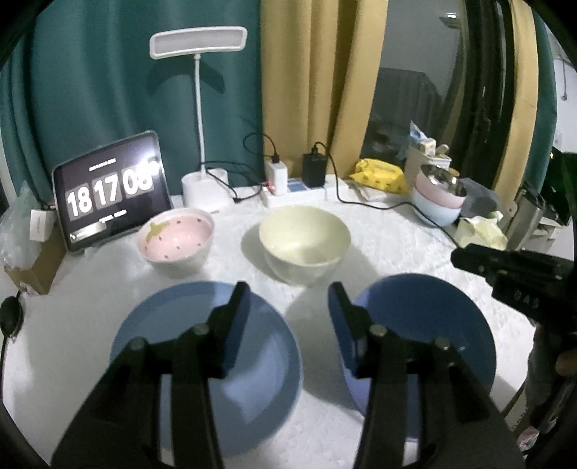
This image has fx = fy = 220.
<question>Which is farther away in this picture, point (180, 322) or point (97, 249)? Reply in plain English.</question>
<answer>Looks like point (97, 249).</answer>
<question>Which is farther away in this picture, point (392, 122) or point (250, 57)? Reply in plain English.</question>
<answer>Looks like point (392, 122).</answer>
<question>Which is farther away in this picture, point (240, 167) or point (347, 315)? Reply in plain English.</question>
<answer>Looks like point (240, 167).</answer>
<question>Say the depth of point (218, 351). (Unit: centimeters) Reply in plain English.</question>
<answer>The depth is 7.2 cm.</answer>
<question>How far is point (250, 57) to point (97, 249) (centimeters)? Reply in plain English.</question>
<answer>That's roughly 48.6 cm.</answer>
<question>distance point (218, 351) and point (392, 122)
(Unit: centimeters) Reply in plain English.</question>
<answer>Roughly 97.6 cm in a straight line.</answer>
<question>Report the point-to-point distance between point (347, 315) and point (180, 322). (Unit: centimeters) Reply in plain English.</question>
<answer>About 21.0 cm apart.</answer>
